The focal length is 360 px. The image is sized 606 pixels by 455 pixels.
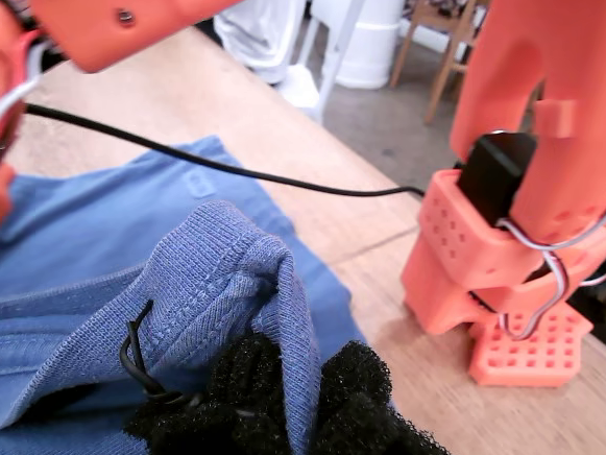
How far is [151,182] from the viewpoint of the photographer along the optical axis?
32.2 cm

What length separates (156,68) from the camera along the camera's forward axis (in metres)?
0.559

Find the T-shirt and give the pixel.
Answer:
[218,274]

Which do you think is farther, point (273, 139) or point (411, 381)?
point (273, 139)

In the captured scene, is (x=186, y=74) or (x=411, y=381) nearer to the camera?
(x=411, y=381)

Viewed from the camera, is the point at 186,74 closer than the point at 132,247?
No

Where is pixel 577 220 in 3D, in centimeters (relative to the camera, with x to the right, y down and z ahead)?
(8.9, -0.2, 11.8)

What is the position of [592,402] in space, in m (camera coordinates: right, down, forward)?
(0.149, 0.090, 0.186)

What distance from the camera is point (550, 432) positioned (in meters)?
0.174

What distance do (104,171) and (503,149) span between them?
12.42 inches

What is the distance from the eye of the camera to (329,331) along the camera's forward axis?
209mm

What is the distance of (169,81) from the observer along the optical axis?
522 mm

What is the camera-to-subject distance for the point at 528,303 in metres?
0.182

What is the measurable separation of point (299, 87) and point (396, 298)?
1408 mm

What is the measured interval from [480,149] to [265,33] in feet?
4.238

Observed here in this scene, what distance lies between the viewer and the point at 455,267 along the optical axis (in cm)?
14.9

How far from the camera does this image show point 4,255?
24.4 centimetres

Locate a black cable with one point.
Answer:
(227, 168)

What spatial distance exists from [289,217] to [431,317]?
0.481ft
